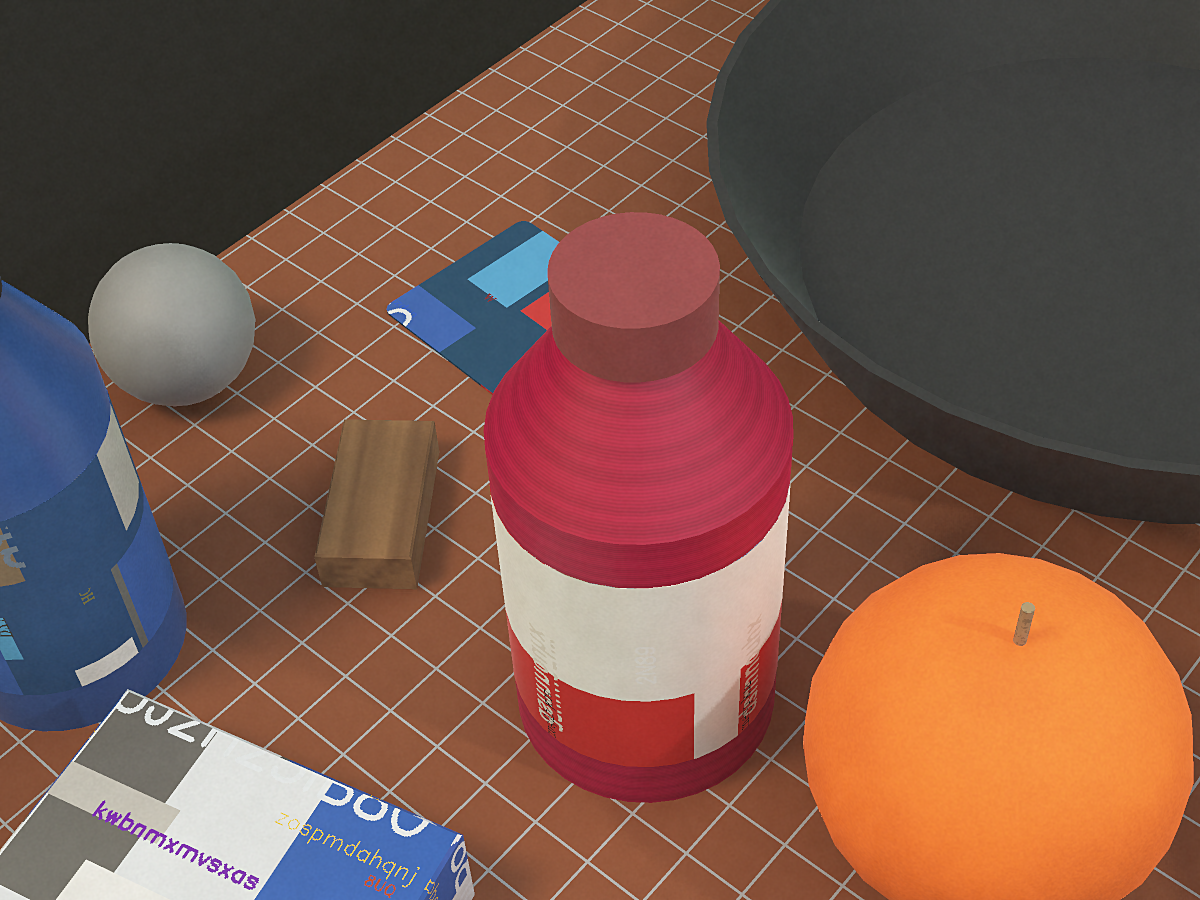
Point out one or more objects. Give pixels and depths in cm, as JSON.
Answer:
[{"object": "ball", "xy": [171, 324], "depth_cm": 42.7}, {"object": "block", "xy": [378, 505], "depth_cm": 41.5}]

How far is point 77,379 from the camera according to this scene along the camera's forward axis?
13.39 inches

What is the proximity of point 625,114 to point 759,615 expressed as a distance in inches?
9.54

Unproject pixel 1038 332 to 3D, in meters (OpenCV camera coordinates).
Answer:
(0.119, -0.032, 0.459)

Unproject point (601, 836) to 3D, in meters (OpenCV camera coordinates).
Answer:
(0.000, 0.084, 0.367)

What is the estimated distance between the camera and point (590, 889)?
0.359m

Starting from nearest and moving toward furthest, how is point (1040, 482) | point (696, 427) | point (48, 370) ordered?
1. point (696, 427)
2. point (48, 370)
3. point (1040, 482)

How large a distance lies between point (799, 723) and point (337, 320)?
0.181 meters

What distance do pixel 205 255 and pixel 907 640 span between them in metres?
0.219

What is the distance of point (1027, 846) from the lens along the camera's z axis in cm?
30.4

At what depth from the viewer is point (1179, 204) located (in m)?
0.492

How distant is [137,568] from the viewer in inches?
14.74

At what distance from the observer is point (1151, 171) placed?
0.502m

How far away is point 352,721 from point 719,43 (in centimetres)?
27.7

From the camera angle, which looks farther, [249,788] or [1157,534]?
[1157,534]

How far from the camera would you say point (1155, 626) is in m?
0.398

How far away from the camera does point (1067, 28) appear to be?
0.538 metres

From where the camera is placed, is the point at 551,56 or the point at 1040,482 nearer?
the point at 1040,482
